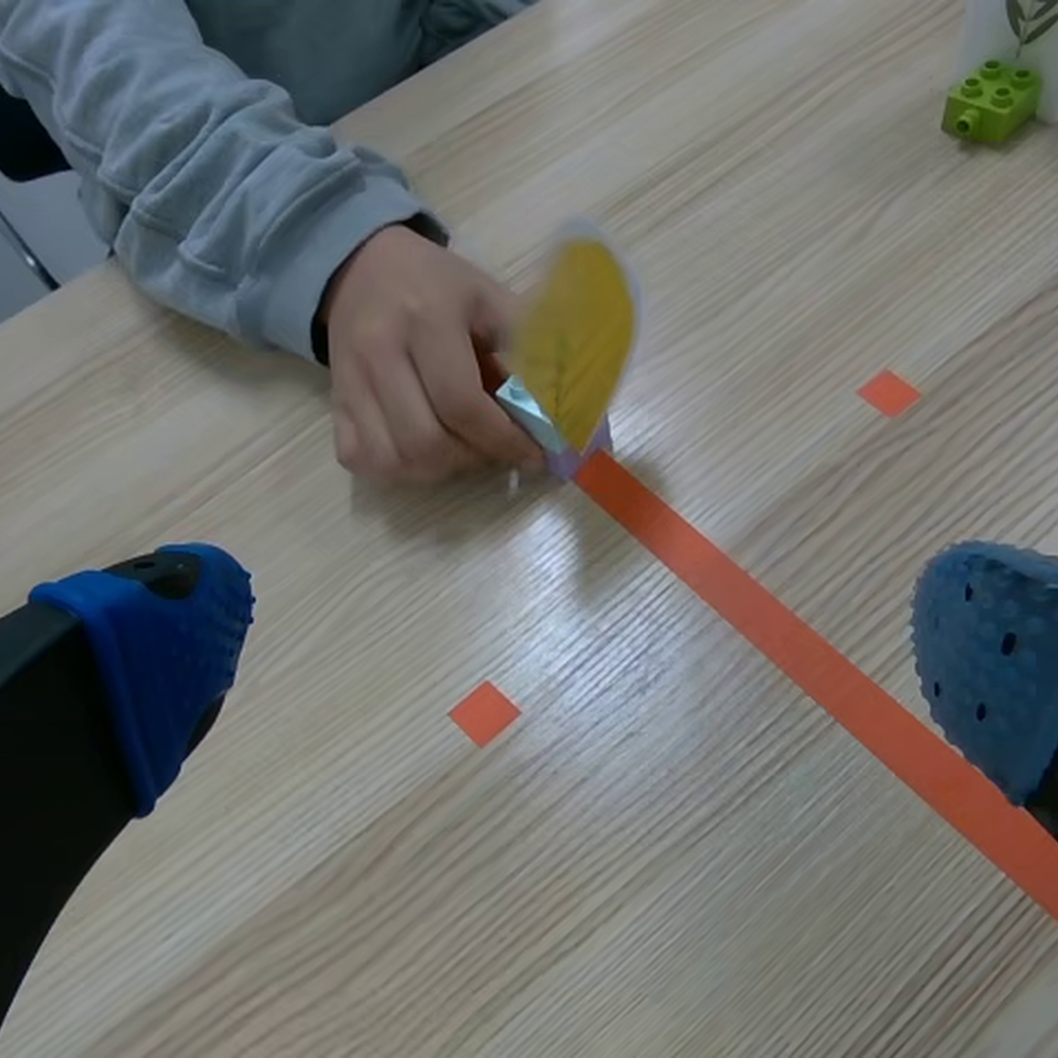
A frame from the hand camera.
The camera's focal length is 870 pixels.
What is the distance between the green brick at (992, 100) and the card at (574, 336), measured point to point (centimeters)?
25.7cm
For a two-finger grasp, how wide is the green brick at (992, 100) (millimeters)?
43mm
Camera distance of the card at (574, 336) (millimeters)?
300mm
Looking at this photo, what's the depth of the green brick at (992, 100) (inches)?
15.5in
